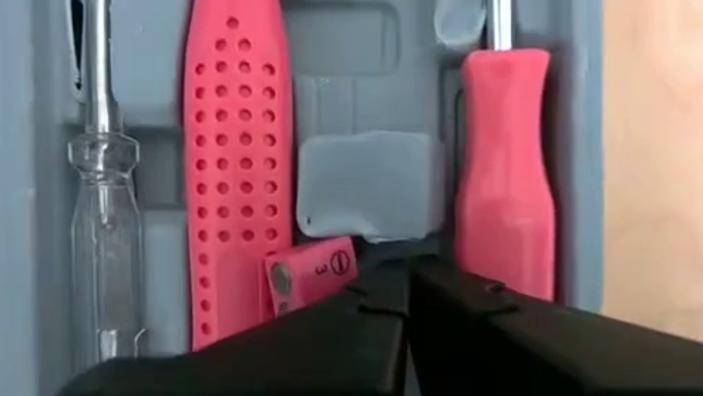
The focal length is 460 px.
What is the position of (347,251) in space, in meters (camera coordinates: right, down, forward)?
(-0.001, 0.013, 0.109)

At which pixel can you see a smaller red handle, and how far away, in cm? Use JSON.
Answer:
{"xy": [504, 168], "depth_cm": 10.4}

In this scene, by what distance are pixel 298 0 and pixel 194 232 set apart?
6.2cm

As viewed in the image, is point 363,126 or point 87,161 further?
point 363,126

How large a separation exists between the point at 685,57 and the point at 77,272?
15.3cm

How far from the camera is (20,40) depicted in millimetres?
95

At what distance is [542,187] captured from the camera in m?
0.10

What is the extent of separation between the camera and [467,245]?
106 millimetres

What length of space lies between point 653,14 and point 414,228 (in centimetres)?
8.0

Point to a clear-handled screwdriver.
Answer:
(101, 212)

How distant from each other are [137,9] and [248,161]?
39 millimetres

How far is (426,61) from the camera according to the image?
0.12 meters

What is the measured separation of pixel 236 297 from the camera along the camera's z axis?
106mm

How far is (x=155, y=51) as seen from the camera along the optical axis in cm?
9.9

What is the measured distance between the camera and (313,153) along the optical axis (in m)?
0.11

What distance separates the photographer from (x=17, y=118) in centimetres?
9.5

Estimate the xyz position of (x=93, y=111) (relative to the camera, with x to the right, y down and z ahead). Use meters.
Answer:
(-0.055, -0.018, 0.098)
